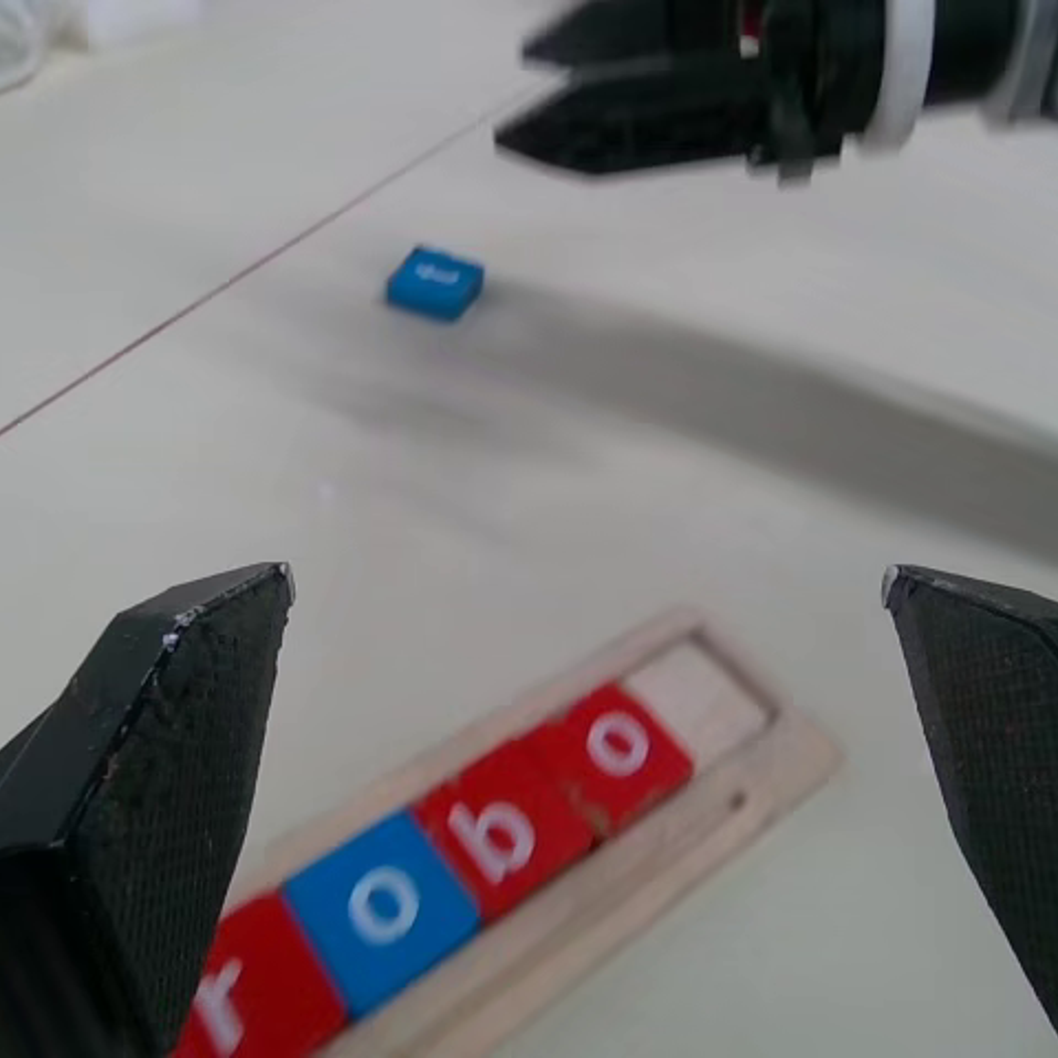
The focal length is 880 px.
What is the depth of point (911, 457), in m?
0.305
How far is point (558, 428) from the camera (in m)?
0.299
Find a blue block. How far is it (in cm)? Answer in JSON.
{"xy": [382, 909], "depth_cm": 18.1}
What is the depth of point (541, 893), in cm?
18.9
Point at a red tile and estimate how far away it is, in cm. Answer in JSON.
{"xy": [499, 821], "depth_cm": 19.7}
